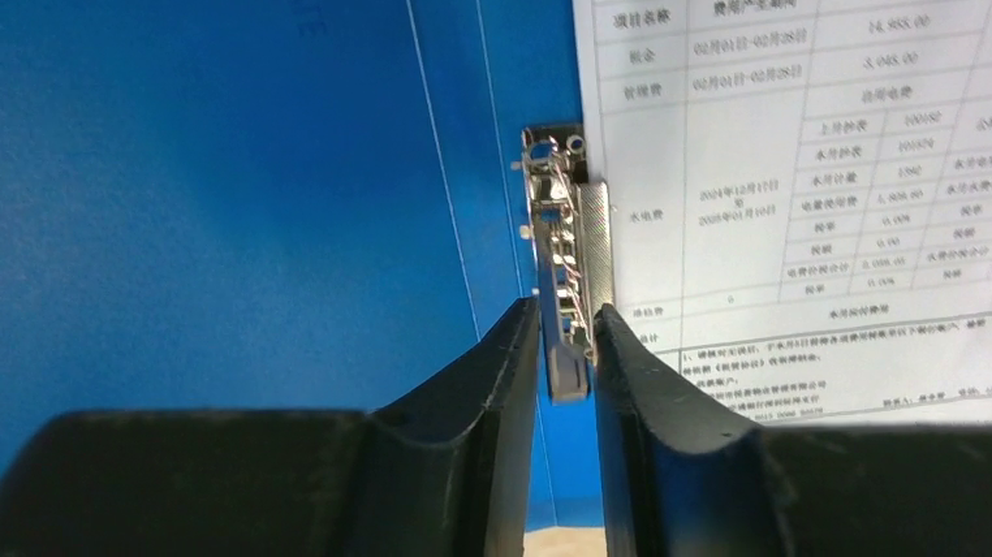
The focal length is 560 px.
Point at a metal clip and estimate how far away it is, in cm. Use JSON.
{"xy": [569, 202], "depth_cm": 17.3}
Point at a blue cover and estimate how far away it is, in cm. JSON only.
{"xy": [274, 87], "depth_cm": 16.2}
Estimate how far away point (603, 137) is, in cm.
17.3
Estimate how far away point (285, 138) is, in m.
0.171
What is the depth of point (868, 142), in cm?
17.9
